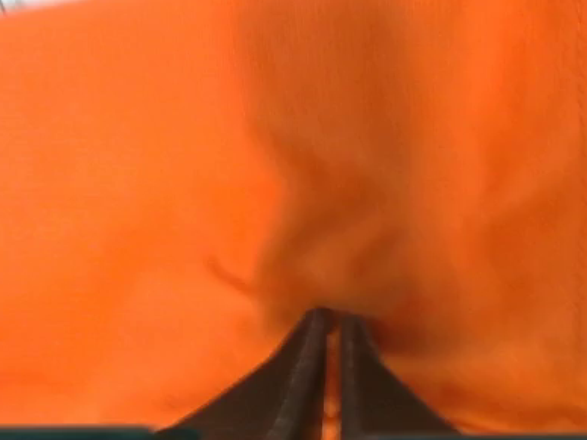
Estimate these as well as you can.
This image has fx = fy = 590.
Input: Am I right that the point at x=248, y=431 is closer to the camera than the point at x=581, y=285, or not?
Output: yep
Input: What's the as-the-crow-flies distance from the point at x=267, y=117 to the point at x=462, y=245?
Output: 5.1 cm
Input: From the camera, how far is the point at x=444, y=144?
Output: 12.4 cm
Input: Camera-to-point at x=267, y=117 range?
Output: 12.8 cm
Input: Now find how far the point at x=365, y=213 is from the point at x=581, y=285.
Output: 5.1 cm
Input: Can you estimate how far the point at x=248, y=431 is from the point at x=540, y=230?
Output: 8.0 cm
